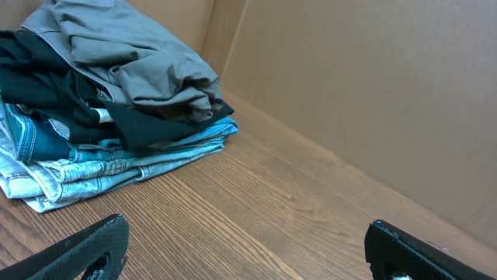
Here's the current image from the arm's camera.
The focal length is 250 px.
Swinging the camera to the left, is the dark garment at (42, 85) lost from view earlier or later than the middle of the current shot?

later

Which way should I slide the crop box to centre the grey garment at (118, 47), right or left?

left

